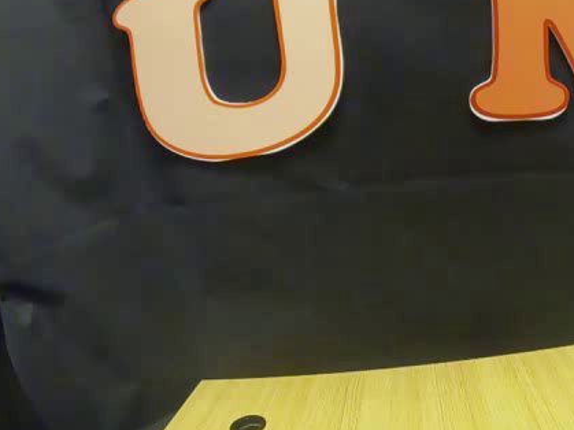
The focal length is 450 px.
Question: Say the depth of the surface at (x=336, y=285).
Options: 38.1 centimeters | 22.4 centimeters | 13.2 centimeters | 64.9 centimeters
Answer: 64.9 centimeters

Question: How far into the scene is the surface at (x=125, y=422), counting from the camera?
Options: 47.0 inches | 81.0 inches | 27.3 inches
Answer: 27.3 inches

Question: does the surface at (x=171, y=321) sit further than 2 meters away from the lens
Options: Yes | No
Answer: No

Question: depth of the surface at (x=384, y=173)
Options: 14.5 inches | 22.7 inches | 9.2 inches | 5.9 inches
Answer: 22.7 inches

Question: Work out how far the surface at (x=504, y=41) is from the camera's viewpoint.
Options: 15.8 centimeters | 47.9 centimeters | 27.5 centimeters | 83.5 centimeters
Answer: 47.9 centimeters

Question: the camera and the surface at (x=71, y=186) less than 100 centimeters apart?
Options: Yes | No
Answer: Yes

